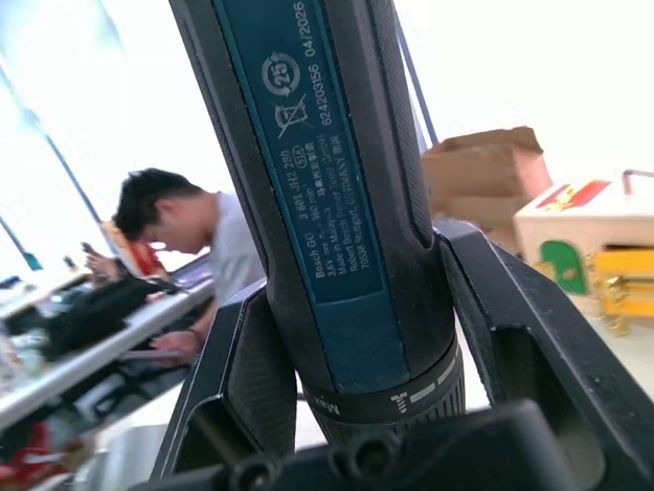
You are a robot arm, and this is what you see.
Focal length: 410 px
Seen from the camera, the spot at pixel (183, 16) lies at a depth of sixty millimetres.
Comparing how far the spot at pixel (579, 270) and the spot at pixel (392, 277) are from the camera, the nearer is the spot at pixel (392, 277).
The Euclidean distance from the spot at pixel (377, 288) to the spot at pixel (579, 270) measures four hundred eleven millimetres.
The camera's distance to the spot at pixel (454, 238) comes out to seventy-five millimetres.
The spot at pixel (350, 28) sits fifty-eight millimetres from the camera.
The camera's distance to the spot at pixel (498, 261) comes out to sixty-eight millimetres.
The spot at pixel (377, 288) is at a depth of seventy millimetres.
